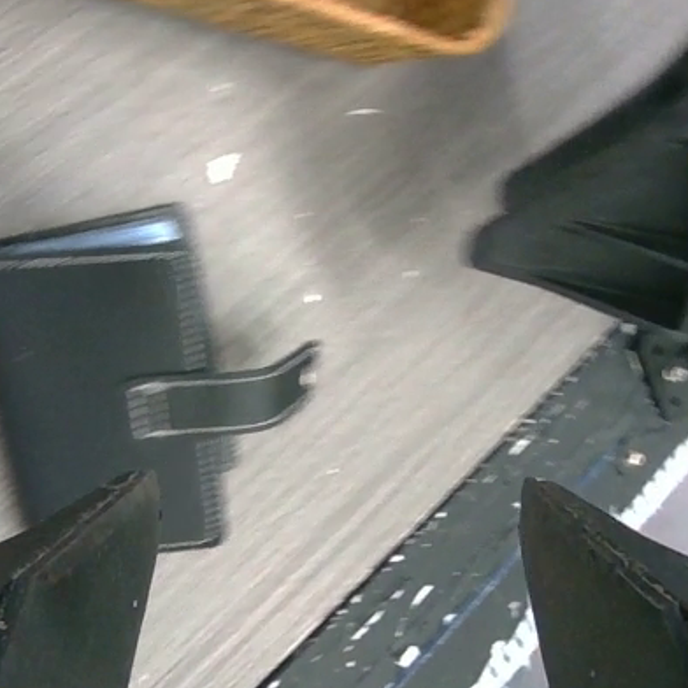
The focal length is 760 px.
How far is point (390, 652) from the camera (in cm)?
38.5
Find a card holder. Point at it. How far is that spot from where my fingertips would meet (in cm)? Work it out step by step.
Where the fingertips would meet: pixel (332, 487), depth: about 14.9 cm
Card holder: pixel (118, 401), depth: about 24.1 cm
Ahead = object depth - fingertip depth = 24.1 - 14.9 = 9.2 cm
Right of the fingertips: about -7.0 cm
Down from the fingertips: about -1.6 cm
Straight-line distance = sqrt(ahead^2 + right^2 + down^2) = sqrt(9.2^2 + (-7.0)^2 + (-1.6)^2) = 11.7 cm
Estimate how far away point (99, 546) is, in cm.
11.4
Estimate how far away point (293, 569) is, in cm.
33.9
